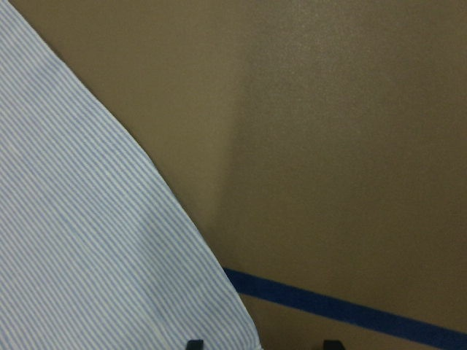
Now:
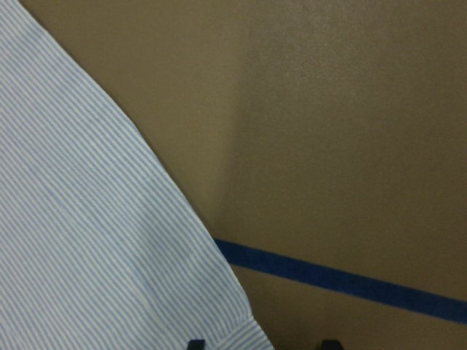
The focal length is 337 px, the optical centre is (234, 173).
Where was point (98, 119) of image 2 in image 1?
[114, 149]
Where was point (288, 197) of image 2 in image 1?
[295, 229]
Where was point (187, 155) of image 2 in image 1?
[199, 186]
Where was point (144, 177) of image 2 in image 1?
[156, 207]
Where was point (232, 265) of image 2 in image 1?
[240, 294]
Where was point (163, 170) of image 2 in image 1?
[176, 201]
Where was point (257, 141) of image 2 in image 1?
[267, 175]
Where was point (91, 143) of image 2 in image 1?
[106, 173]
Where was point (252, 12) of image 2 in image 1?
[263, 52]
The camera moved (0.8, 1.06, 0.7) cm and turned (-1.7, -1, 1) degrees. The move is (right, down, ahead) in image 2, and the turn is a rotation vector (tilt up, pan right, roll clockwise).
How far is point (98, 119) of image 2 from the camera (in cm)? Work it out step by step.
In image 1: (114, 149)
Lens distortion: small
Corrected for the turn = (114, 149) rotated by (1.7, 1, -1) degrees = (120, 141)
Disparity in x = 120 - 98 = 22 px
Pixels from centre = 120 - 234 = -114 px
Depth = (focal length * move right - pixels from centre * move ahead) / disparity = (337 * 0.8 - (-114) * 0.7) / 22 = (269.6 - (-79.8)) / 22 = 349.4 / 22 = 15.9 cm
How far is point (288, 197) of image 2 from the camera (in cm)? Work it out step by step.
In image 1: (295, 229)
Lens distortion: small
Corrected for the turn = (295, 229) rotated by (1.7, 1, -1) degrees = (302, 218)
Disparity in y = 218 - 197 = 21 px
Pixels from centre = 218 - 173 = 45 px
Depth = (focal length * move down - pixels from centre * move ahead) / disparity = (337 * 1.06 - 45 * 0.7) / 21 = (357.22 - 31.5) / 21 = 325.72 / 21 = 15.5 cm
